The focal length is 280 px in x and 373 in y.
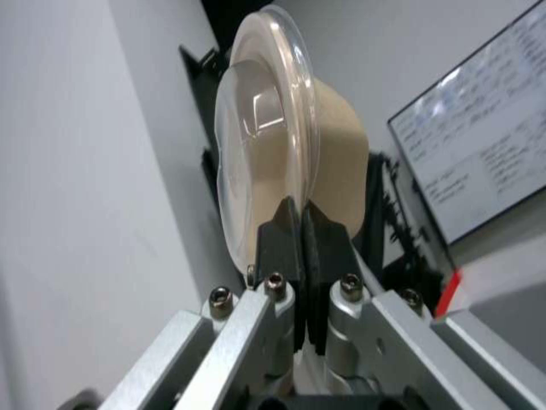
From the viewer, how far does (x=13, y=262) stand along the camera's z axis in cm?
102.0

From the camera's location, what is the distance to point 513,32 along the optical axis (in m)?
1.962

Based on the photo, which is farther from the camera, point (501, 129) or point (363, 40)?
point (363, 40)

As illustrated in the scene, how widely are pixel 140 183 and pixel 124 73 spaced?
0.950 ft

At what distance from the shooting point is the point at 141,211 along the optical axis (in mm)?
807

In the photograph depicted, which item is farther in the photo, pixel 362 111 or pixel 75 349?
pixel 362 111

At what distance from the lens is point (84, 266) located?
89.3 centimetres

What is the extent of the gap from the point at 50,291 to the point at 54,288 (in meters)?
0.028

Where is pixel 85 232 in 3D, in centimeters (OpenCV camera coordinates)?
(-61.2, 6.5, 89.2)

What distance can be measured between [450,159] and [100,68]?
223.7cm

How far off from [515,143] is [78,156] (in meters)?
2.583

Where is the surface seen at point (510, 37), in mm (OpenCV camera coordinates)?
(1707, -908, 1969)

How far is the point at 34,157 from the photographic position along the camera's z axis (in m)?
0.997

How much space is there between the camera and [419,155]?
214.6cm

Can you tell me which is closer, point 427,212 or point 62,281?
point 62,281

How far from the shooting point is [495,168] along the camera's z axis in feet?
6.465

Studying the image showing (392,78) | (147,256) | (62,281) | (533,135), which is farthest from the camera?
(392,78)

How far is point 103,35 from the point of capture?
35.75 inches

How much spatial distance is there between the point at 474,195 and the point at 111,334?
91.36 inches

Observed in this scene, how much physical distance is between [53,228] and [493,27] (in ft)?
9.550

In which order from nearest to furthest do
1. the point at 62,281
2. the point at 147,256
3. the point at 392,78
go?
the point at 147,256 → the point at 62,281 → the point at 392,78

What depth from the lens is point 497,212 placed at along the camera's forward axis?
1.963m

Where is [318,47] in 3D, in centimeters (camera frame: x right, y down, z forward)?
(43.1, -112.9, 262.6)
